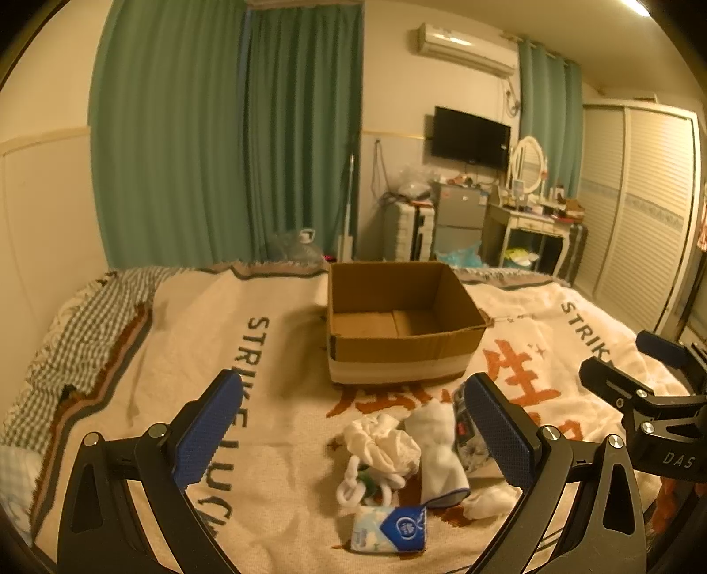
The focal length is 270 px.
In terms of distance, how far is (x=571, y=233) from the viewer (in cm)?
178.0

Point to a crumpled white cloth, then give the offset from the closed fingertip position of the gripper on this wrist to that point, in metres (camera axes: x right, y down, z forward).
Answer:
[384, 441], offset (0.037, 0.123, 0.135)

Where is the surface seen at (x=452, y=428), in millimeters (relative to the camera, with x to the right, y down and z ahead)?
(117, 150, 270)

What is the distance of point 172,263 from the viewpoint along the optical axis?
1.093 m

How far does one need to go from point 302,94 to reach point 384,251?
4.841 feet

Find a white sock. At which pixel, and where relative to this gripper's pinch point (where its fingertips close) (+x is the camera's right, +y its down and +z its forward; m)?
(440, 454), offset (0.099, 0.137, 0.119)

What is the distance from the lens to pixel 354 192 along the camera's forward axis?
2.085 metres

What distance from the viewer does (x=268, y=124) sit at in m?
1.778

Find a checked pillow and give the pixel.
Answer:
(83, 326)

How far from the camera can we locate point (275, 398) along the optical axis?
0.371 m

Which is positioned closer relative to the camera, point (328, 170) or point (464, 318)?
point (464, 318)

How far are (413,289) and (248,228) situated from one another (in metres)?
1.972

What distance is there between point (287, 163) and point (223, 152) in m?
0.597

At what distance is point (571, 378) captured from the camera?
14.75 inches

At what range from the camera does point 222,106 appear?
131.7cm

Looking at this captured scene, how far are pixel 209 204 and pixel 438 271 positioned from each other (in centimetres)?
143.2

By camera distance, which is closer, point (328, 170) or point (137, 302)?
point (137, 302)

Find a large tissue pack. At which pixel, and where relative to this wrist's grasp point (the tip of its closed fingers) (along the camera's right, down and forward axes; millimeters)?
(470, 436), offset (132, 119, 120)

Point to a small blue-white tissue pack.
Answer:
(391, 530)

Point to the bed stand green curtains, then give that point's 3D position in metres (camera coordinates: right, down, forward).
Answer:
[229,132], at (-0.841, -1.150, 1.519)

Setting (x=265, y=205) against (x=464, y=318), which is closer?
(x=464, y=318)

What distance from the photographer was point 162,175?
2.967 feet

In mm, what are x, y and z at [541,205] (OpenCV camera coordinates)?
(1664, -795, 1851)
